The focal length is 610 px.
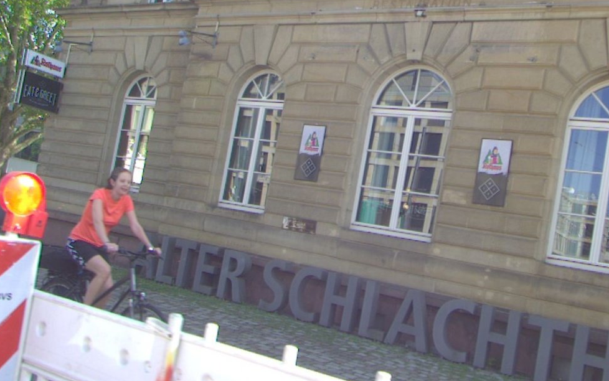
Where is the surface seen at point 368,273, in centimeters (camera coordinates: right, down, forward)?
(109, 135, 1025)

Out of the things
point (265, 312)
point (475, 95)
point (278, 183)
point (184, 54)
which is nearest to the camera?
point (475, 95)

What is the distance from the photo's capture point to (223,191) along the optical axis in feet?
41.8

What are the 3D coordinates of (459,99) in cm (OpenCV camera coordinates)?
(249, -139, 971)

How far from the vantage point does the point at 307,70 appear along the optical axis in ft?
38.0

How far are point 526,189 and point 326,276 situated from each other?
3.55 meters

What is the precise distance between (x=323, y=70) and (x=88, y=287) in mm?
6825

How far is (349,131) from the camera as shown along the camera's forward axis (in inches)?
428

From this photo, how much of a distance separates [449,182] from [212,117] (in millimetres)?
5333

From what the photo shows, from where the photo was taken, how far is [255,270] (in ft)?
37.8

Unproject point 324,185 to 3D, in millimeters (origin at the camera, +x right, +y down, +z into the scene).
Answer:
(358, -91, 10980)

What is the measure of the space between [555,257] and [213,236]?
651 cm

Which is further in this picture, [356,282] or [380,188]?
[380,188]

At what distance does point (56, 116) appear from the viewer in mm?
16507

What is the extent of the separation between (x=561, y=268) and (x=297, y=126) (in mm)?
5355

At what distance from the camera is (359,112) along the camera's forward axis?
10.9m

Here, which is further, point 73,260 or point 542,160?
point 542,160

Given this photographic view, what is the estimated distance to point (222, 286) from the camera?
11261 millimetres

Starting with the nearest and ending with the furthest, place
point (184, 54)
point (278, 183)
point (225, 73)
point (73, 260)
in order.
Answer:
point (73, 260) → point (278, 183) → point (225, 73) → point (184, 54)

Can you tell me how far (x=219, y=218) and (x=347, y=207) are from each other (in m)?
2.84

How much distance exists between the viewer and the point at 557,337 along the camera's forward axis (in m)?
8.39

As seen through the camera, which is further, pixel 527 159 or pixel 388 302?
pixel 388 302

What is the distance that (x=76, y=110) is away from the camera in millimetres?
16063
